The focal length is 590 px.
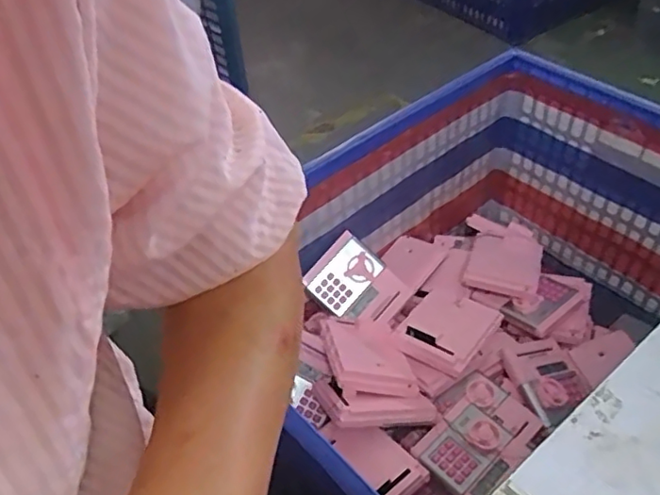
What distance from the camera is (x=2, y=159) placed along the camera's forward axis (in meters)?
0.20

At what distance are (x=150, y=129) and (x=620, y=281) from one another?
3.830 ft

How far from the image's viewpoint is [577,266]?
1264 mm

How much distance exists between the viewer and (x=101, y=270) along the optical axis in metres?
0.23

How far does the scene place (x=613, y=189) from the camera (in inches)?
43.21

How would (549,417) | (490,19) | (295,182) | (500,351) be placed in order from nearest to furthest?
(295,182) < (549,417) < (500,351) < (490,19)

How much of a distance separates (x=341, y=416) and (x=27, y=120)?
69.9 cm

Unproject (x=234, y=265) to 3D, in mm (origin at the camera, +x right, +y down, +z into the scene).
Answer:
(-50, 10, 315)

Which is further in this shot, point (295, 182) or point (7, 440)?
point (295, 182)

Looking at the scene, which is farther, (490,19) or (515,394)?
(490,19)

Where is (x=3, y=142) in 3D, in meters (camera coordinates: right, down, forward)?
(-0.105, -0.033, 0.196)

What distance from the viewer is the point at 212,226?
31.1 cm

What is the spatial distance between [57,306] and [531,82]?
1.06m

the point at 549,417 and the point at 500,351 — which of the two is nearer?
the point at 549,417

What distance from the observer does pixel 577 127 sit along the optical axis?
1096 millimetres

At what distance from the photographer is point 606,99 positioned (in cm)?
104.1

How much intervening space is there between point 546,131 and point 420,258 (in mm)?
344

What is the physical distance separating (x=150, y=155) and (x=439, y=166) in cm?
99.7

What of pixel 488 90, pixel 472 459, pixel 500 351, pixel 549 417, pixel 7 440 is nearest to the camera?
pixel 7 440

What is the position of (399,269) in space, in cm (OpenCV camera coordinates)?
(13.3, 4.2, 113.1)

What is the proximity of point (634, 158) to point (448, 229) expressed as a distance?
385 mm

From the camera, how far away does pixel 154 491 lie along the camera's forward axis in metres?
0.23

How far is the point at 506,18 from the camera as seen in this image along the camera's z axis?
2.01m
